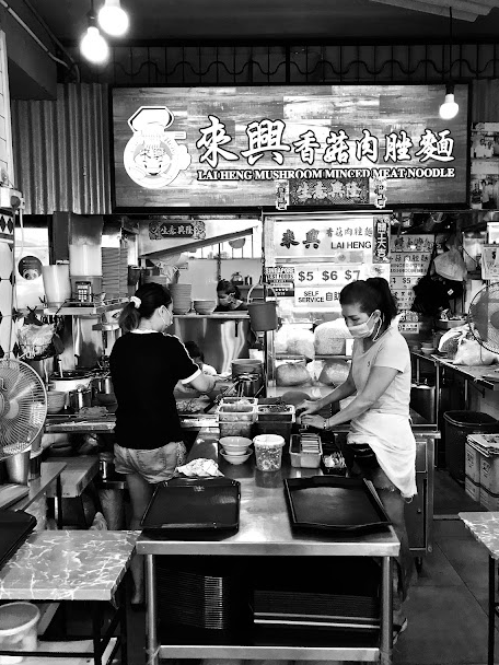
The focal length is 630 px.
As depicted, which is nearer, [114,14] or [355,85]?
[114,14]

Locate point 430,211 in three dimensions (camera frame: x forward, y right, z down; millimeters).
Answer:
(5179, 1484, -991)

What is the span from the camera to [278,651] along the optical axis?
7.45 ft

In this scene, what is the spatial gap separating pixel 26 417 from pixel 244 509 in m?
1.07

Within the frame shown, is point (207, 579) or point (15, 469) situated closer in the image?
point (207, 579)

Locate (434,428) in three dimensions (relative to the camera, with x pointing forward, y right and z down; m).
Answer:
(4.17, 1.22, 0.63)

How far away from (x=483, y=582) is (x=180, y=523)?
2610mm

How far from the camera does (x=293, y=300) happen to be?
470 centimetres

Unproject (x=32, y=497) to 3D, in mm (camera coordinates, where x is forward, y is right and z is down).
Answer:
(2852, -980, 743)

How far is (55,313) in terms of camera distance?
4.28 meters

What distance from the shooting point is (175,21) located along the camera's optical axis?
5388 millimetres

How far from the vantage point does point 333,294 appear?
469cm

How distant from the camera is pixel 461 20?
514 cm

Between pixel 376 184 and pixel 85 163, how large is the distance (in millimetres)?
2321

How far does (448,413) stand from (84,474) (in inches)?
149

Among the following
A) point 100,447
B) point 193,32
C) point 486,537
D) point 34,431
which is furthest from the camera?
point 193,32

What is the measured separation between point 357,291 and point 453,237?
13.3 feet

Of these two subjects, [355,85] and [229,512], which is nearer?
[229,512]

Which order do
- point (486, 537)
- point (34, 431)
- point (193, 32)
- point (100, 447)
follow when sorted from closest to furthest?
1. point (486, 537)
2. point (34, 431)
3. point (100, 447)
4. point (193, 32)

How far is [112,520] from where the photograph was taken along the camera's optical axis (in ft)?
14.5

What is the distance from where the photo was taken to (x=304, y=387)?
4647mm

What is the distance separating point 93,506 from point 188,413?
37.2 inches

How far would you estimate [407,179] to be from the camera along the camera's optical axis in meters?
5.04
